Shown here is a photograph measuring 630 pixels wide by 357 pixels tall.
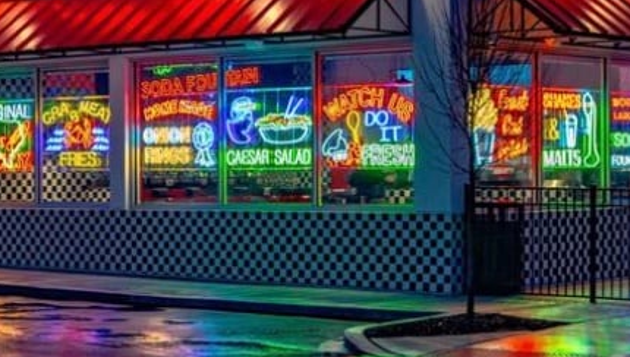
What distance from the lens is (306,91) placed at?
24.0 meters

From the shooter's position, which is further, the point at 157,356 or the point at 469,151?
the point at 469,151

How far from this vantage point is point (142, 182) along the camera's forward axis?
86.0 ft

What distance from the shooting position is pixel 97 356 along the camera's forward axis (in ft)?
55.1

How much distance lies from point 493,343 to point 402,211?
18.0 ft

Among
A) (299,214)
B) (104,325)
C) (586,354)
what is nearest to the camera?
(586,354)

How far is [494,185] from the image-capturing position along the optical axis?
23.2 m

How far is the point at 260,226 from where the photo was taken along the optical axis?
24.4 meters

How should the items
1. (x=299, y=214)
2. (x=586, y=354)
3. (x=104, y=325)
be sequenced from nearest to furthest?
1. (x=586, y=354)
2. (x=104, y=325)
3. (x=299, y=214)

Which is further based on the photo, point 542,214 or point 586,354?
point 542,214

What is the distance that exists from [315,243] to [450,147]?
2.61 meters

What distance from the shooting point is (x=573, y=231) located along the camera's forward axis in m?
23.4

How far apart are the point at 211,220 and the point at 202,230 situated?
0.24m

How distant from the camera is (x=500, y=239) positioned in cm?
2202

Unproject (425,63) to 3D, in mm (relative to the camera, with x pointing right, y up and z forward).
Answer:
(1401, 1457, 22425)

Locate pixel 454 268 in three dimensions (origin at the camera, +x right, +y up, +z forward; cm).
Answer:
(176, -114, 2233)

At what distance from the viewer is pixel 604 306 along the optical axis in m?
20.8

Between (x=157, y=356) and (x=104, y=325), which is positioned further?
(x=104, y=325)

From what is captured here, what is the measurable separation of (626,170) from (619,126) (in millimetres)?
649

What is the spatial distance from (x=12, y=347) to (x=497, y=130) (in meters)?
8.02

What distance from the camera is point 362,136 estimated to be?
23.4 m

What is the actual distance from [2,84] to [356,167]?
735 cm

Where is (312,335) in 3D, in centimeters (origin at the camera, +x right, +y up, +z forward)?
(-2, -168, 1903)
